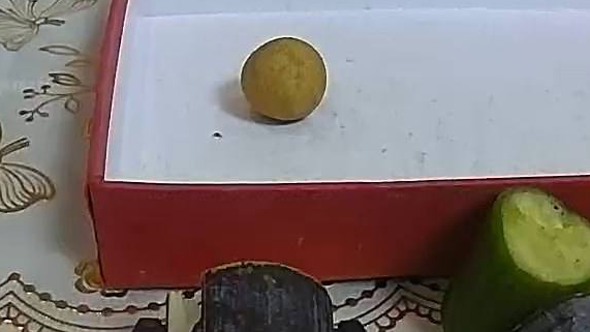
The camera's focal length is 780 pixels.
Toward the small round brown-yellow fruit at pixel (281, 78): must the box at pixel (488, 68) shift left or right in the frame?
left

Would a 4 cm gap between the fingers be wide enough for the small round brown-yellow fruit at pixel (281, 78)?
yes

